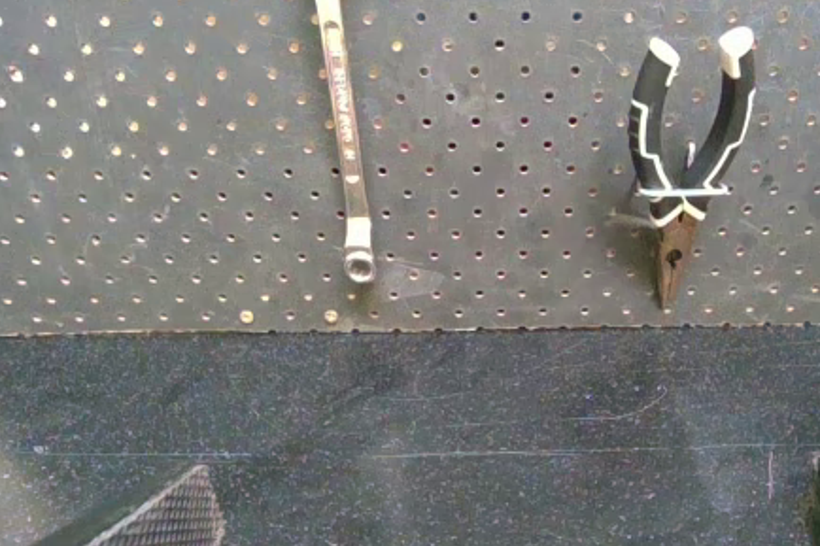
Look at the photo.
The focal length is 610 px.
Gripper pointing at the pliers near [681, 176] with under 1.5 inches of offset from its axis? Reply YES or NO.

NO

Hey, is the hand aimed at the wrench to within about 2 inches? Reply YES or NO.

NO

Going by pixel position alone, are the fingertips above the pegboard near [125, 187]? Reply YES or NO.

NO

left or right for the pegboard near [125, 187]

Left

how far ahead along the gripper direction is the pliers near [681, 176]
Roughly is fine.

Approximately 10 inches

